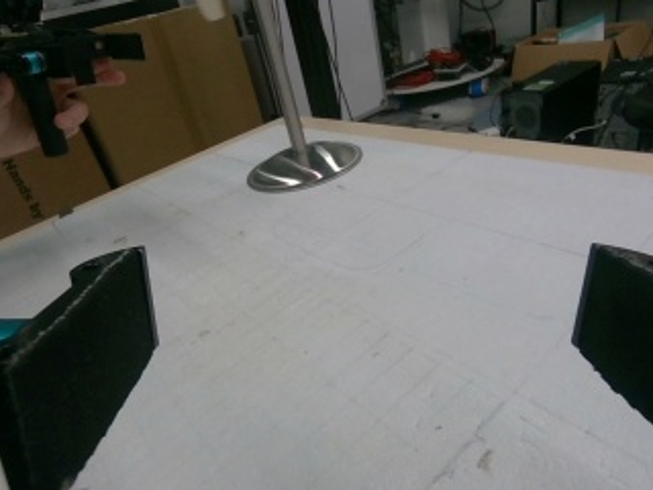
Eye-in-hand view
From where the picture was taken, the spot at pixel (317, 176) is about 50.9 cm away.
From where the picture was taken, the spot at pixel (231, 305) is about 33.4 cm away.
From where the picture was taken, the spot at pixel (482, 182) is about 41.6 cm away.
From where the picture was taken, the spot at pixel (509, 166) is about 43.5 cm away.
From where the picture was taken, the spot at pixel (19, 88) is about 38.1 cm away.
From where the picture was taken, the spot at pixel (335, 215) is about 42.5 cm away.
